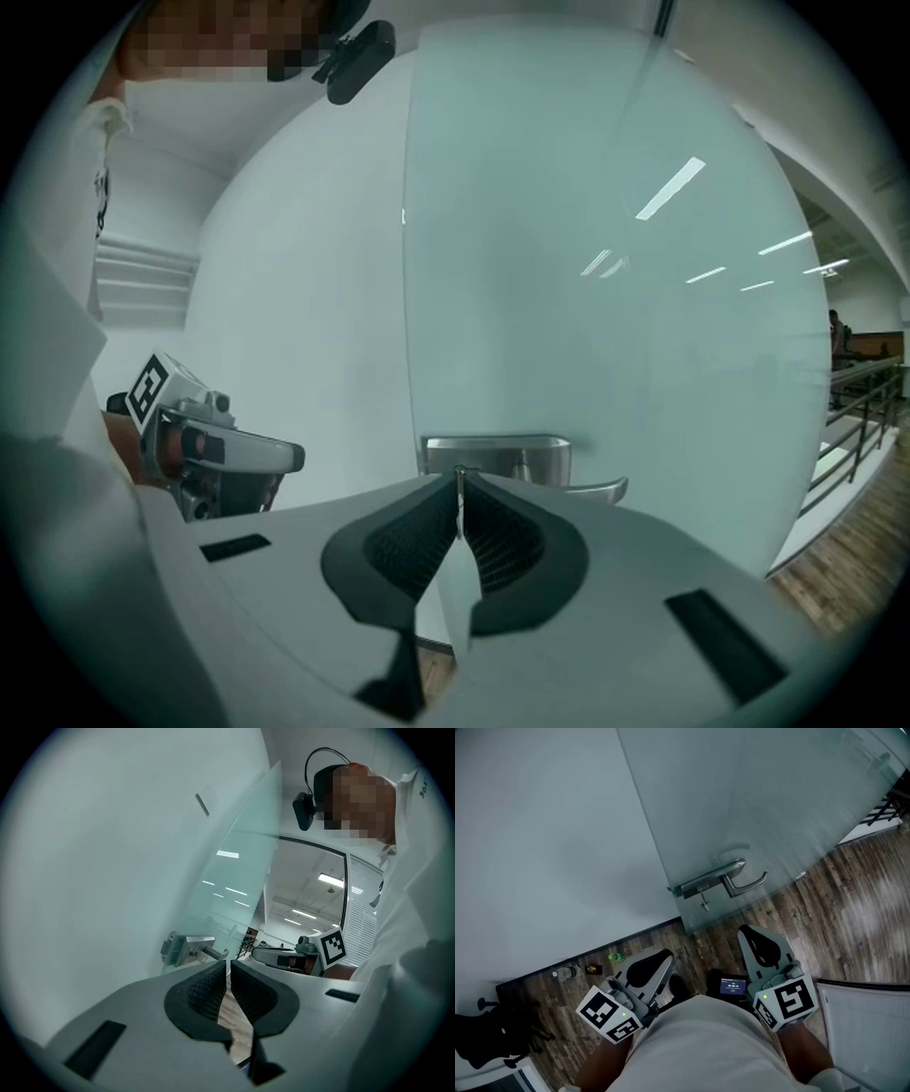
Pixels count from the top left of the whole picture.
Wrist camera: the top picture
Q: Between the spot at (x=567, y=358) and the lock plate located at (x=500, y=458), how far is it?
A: Approximately 0.138 meters
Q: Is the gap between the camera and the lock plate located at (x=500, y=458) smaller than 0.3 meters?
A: Yes
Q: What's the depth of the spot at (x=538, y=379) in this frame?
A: Approximately 0.236 meters
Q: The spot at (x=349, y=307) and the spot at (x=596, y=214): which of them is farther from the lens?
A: The spot at (x=349, y=307)
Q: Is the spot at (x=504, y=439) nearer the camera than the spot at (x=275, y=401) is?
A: Yes
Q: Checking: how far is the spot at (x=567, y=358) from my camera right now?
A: Approximately 0.231 meters
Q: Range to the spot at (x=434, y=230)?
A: Approximately 0.263 meters
